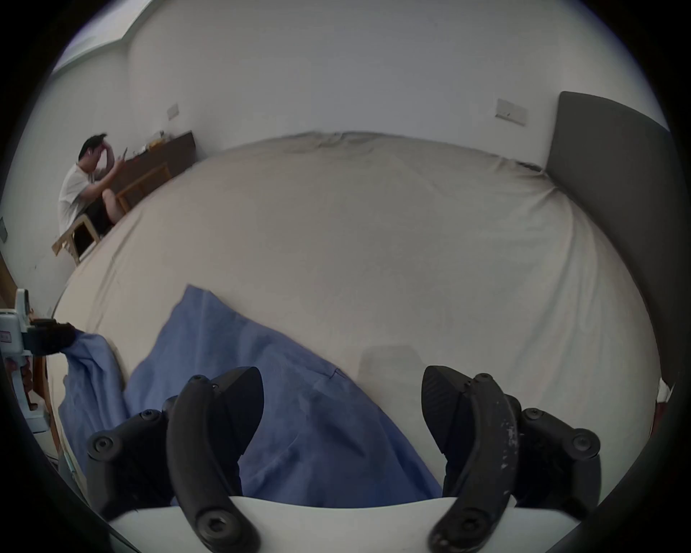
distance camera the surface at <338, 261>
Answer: 23.6 centimetres
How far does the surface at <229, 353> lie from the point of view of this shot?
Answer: 16.1 centimetres
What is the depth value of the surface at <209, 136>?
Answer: 100.3 centimetres
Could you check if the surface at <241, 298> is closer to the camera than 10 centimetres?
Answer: No
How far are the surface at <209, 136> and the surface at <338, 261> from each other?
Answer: 156.0 centimetres
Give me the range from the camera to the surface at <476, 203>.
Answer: 32.9 centimetres
